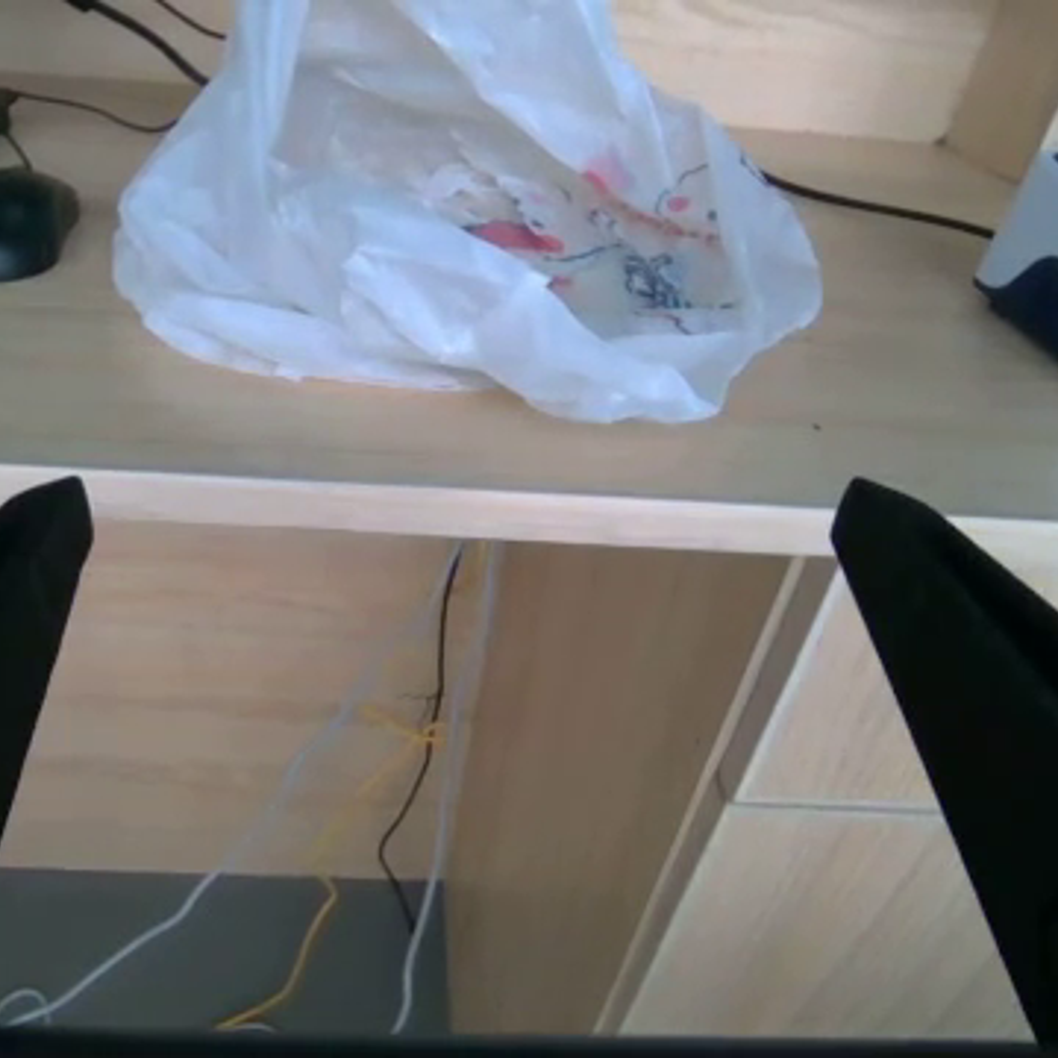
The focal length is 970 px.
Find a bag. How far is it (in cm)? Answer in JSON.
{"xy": [586, 248], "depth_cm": 48.4}
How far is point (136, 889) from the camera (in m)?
1.224
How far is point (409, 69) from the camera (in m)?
0.525
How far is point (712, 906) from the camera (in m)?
0.460
